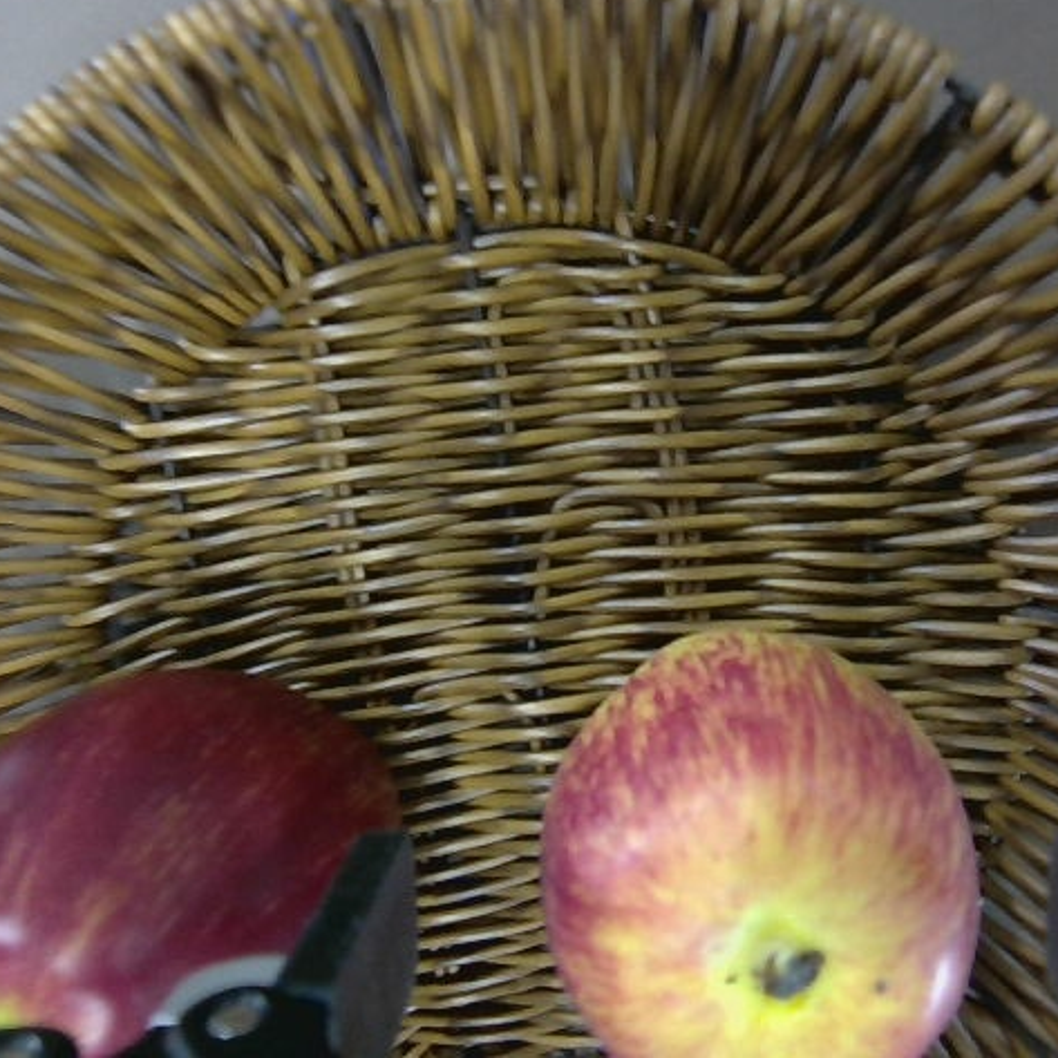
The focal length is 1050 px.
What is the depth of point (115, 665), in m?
0.22
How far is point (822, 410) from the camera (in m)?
0.20
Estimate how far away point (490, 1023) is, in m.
0.24
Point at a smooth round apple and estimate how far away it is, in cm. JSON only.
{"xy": [763, 877], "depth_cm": 14.6}
